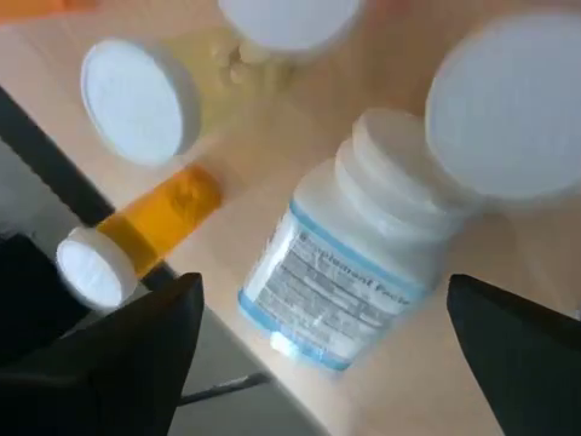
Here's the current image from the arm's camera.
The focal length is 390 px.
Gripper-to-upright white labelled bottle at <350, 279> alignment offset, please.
I'd say 0.2 inches to the right and 0.3 inches up.
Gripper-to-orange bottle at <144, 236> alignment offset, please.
I'd say 2.4 inches to the left and 0.2 inches up.
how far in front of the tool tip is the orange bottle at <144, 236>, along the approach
I'd say 1.1 inches.
